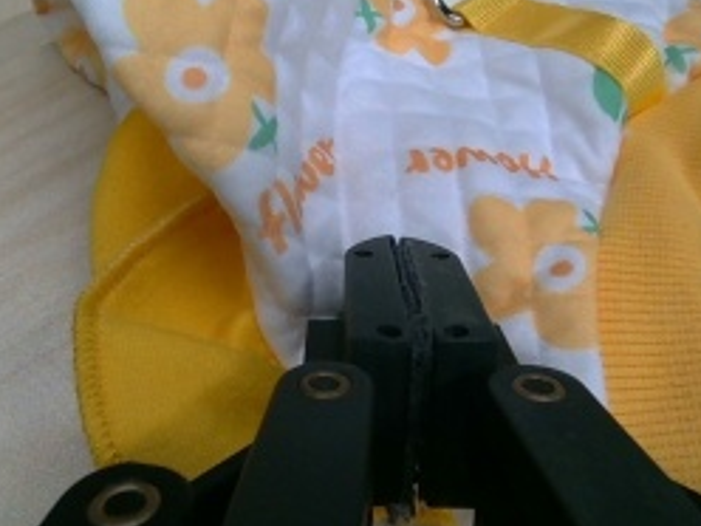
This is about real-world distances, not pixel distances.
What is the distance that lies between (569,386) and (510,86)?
6.9cm

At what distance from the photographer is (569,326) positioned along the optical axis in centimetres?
8.9

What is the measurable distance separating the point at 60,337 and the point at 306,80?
0.06m

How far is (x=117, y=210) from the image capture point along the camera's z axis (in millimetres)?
98

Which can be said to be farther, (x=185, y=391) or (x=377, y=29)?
(x=377, y=29)

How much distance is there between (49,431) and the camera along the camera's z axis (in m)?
0.10

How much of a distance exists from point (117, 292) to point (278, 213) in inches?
1.12

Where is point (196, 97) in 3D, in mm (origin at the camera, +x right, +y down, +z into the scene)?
(-21, -22, 83)

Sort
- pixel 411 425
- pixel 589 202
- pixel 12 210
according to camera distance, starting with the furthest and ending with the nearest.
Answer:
1. pixel 12 210
2. pixel 589 202
3. pixel 411 425

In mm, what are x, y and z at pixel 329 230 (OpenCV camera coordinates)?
(-3, -5, 99)

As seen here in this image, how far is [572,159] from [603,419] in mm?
56

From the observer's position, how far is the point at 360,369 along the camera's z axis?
77 millimetres

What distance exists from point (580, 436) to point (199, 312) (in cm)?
6.0

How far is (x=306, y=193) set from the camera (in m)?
0.10

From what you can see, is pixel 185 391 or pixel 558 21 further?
pixel 558 21

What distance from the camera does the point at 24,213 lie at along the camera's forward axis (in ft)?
0.40

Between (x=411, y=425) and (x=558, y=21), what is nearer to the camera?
(x=411, y=425)

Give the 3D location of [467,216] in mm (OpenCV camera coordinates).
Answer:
(19, -8, 99)

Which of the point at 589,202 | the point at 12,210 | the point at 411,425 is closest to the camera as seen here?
the point at 411,425

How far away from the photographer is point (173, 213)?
97 mm

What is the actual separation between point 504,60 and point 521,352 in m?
0.06

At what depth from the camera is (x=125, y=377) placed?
9.0 cm

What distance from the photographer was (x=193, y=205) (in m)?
0.10
